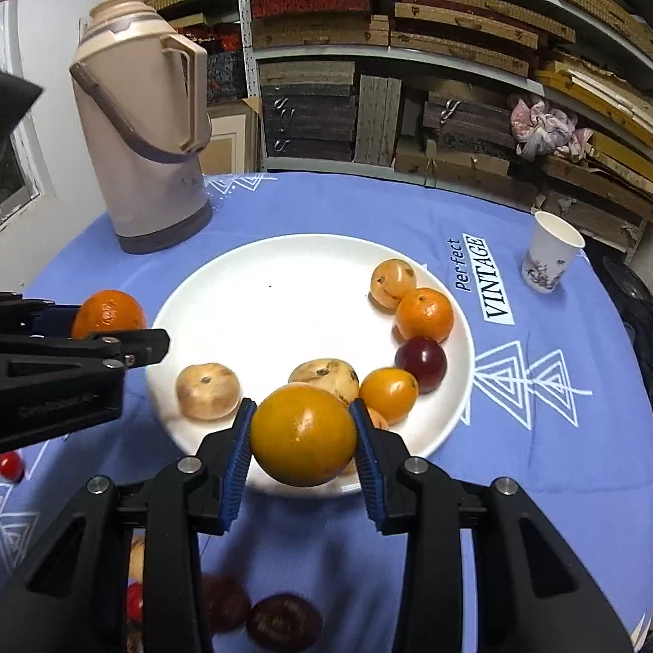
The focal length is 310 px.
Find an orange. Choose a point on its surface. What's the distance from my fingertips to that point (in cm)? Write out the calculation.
Where the fingertips would meet: pixel (303, 415), depth: about 12.9 cm
Orange: pixel (301, 429), depth: about 9.2 cm
Forward = object depth - fingertip depth = 9.2 - 12.9 = -3.7 cm
Right of the fingertips: about -0.1 cm
Down from the fingertips: about -0.6 cm
Distance = sqrt(forward^2 + right^2 + down^2) = sqrt((-3.7)^2 + (-0.1)^2 + (-0.6)^2) = 3.7 cm
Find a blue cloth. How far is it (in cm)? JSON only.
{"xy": [558, 416], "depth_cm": 19.5}
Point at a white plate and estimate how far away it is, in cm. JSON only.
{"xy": [274, 305], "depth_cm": 29.3}
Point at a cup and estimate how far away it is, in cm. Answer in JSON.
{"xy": [555, 243], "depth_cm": 24.6}
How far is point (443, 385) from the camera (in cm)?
20.9
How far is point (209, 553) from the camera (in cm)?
15.4
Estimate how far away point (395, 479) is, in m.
0.071
